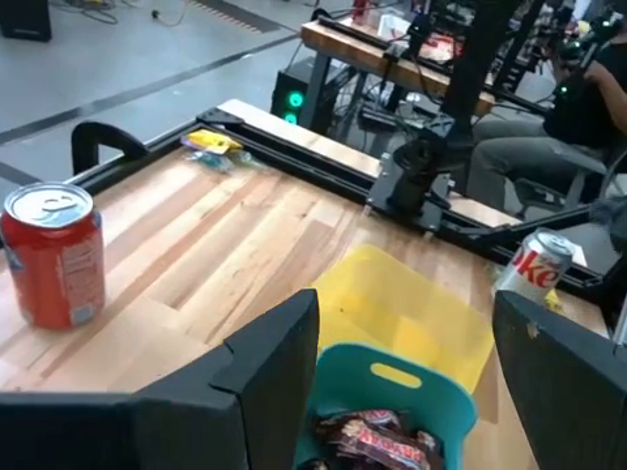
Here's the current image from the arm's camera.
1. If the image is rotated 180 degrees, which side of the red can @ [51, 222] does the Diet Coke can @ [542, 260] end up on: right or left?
left
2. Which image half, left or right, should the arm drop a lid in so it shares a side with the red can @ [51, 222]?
left
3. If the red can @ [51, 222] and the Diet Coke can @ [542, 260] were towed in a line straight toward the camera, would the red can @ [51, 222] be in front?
yes
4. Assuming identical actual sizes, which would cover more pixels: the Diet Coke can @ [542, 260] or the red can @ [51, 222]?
the red can
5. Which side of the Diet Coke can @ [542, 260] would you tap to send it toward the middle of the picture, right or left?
right
